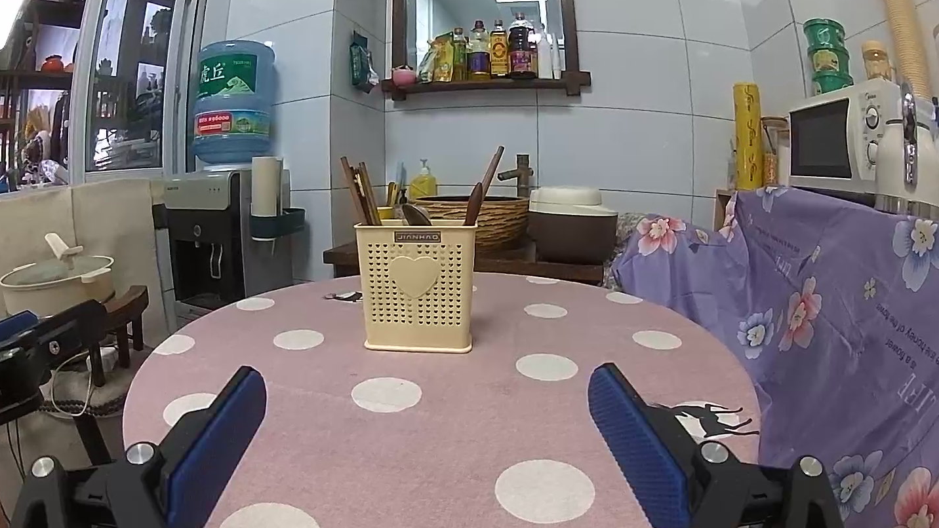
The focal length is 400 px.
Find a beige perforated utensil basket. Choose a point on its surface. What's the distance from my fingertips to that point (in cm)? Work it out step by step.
Where the fingertips would meet: at (430, 364), depth: about 12.9 cm
Beige perforated utensil basket: at (417, 272), depth: about 46.3 cm
Forward = object depth - fingertip depth = 46.3 - 12.9 = 33.4 cm
Right of the fingertips: about -1.2 cm
Down from the fingertips: about -1.5 cm
Distance = sqrt(forward^2 + right^2 + down^2) = sqrt(33.4^2 + (-1.2)^2 + (-1.5)^2) = 33.5 cm
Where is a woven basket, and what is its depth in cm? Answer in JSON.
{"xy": [504, 216], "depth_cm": 108.1}
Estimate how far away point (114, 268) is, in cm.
92.3
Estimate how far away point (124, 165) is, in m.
1.010
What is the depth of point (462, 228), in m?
0.447
